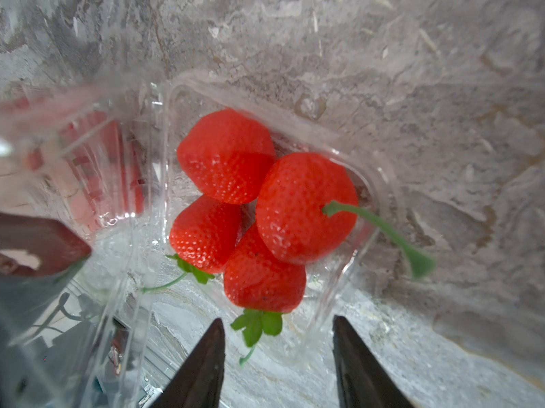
the red strawberry at (225, 152) distance from viewpoint (cm): 9.2
the red strawberry at (225, 152) side relative to gripper (left/right): left
